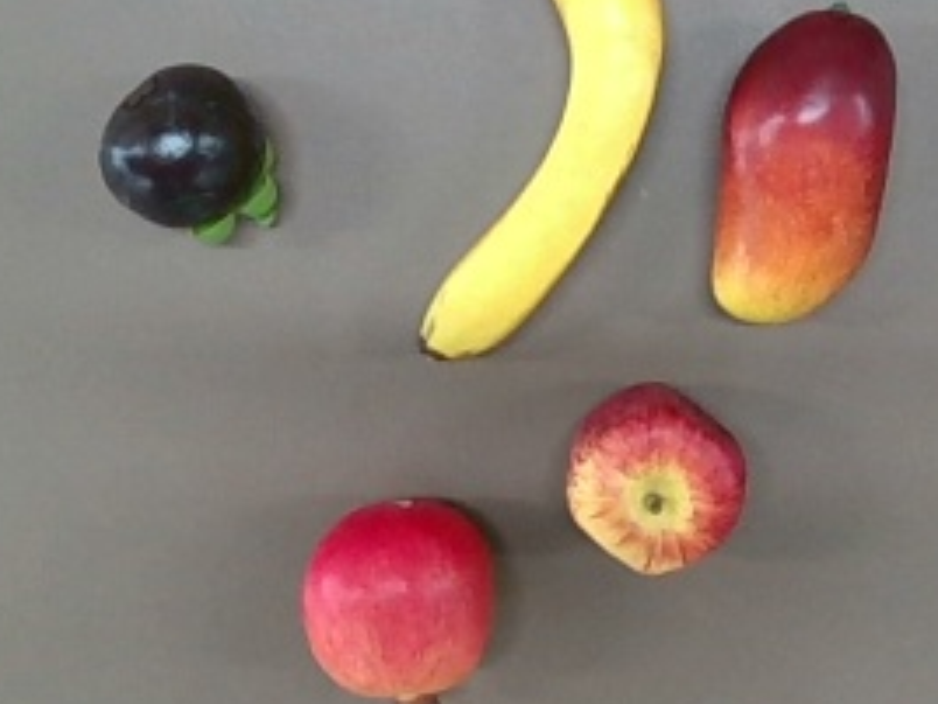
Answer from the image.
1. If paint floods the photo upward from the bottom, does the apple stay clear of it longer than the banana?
no
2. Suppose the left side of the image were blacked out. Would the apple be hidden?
no
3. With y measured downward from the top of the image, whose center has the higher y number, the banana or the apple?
the apple
